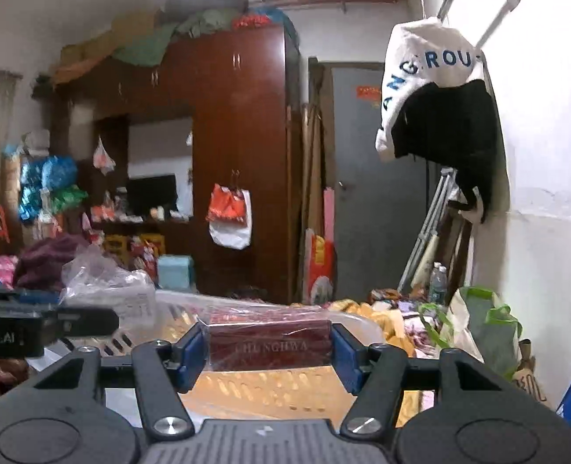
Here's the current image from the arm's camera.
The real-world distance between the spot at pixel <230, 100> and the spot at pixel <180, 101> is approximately 0.46m.
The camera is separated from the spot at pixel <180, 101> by 2.48m.
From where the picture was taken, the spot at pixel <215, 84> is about 2.39m away.
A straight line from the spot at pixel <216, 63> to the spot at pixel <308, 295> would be 2.00m long.
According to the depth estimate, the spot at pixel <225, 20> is 2.31m from the camera.
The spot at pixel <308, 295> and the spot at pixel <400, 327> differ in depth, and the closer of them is the spot at pixel <400, 327>.
